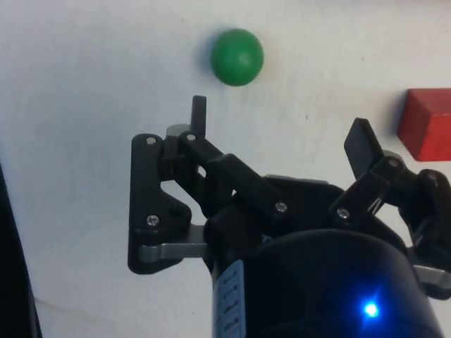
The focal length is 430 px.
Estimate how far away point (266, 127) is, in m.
0.412
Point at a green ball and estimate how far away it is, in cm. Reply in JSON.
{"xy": [237, 52], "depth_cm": 32.9}
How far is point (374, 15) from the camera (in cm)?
35.6
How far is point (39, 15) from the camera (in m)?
0.343
